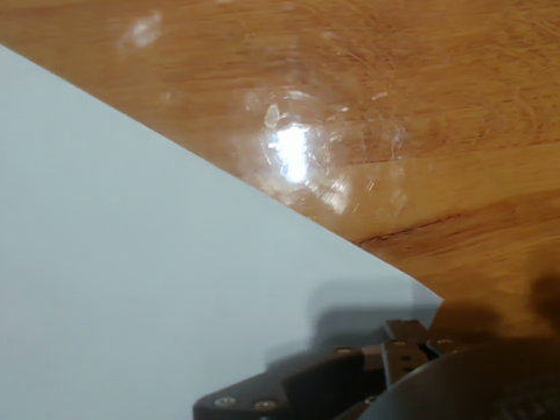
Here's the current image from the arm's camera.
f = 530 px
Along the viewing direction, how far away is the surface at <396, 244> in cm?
27.6
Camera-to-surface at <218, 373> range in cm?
27.8
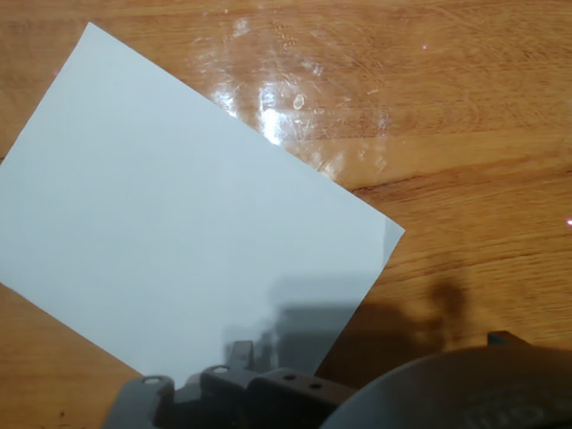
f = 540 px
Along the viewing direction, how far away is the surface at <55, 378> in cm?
42.8
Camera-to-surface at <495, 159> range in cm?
42.9
